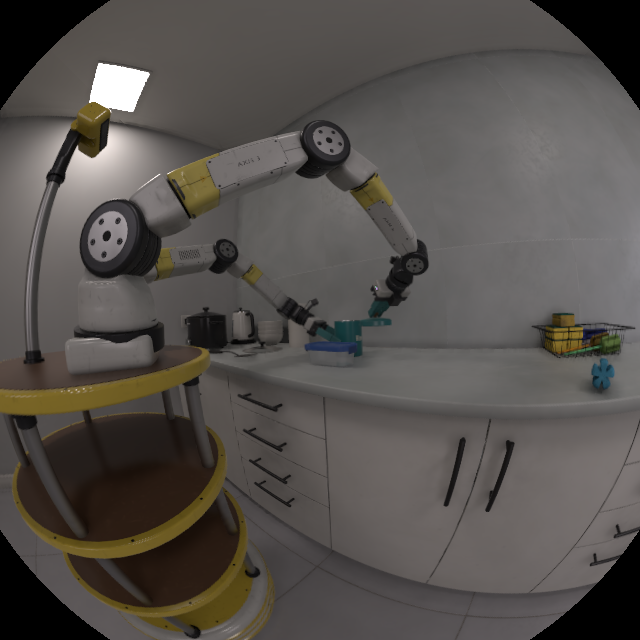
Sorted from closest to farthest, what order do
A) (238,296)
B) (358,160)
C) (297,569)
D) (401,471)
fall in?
(358,160) → (401,471) → (297,569) → (238,296)

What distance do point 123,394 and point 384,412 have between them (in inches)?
17.95

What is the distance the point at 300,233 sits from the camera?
4.304 feet

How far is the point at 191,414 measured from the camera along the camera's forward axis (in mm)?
349

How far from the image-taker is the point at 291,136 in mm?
308

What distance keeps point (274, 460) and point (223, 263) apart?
0.713 metres

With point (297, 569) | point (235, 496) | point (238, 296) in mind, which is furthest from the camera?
point (238, 296)

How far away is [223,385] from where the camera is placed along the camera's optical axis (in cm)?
87.4

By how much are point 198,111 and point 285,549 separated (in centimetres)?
261.3

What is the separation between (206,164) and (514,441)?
0.700 meters

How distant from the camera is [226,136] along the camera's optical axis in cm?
138.1

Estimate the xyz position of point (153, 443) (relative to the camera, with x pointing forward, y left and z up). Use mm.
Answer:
(399, 403, -299)

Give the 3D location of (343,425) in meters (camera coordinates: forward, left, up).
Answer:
(0.512, -0.056, -0.253)

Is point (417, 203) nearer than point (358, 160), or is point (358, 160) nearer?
point (358, 160)

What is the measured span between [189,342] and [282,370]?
2.553 feet

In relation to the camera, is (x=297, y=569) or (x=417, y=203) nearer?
(x=297, y=569)

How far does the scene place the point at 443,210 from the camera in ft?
2.647

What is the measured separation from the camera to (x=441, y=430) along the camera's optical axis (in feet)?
1.207

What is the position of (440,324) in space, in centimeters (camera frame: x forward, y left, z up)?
(85.8, -49.4, -1.8)

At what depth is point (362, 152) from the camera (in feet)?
3.326

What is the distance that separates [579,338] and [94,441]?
1459 millimetres

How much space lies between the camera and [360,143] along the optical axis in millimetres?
1014

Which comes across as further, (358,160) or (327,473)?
(327,473)
